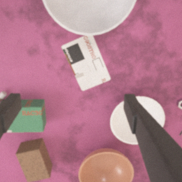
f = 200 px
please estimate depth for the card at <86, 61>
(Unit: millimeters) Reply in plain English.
Roughly 334 mm.
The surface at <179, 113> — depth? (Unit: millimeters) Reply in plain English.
Looks like 380 mm.
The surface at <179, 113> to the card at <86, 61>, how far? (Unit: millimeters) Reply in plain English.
Around 196 mm.
